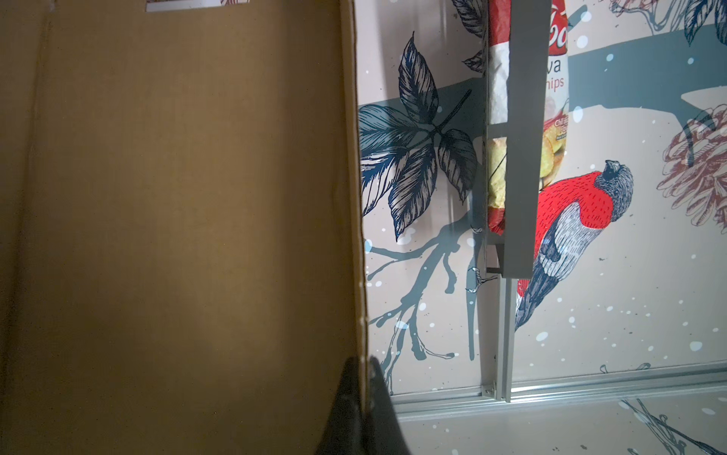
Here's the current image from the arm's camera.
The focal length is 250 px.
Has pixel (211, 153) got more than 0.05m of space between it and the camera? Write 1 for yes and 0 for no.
1
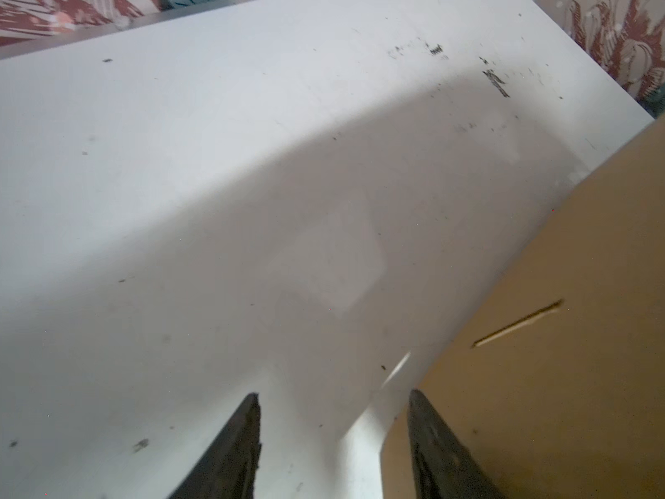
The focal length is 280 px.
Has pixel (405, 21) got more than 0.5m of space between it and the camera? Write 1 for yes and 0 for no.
0
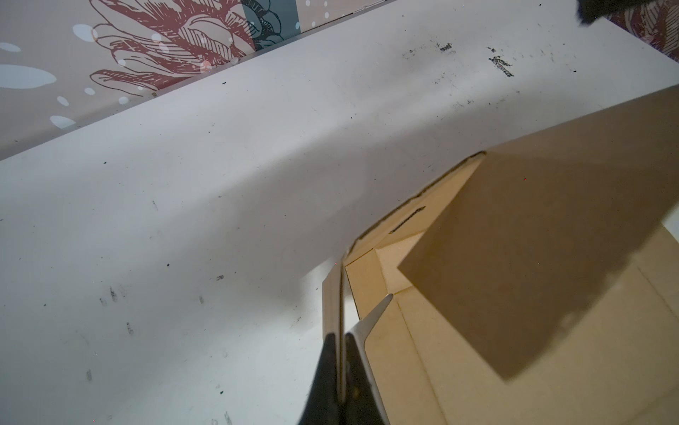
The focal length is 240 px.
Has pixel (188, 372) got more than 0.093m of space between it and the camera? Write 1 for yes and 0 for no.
1
